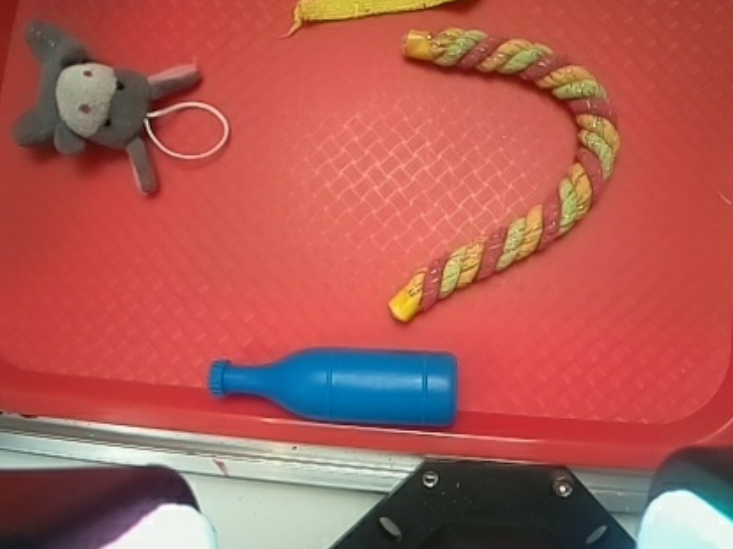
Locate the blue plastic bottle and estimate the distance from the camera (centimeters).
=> (341, 385), 25 cm
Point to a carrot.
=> no carrot in this image
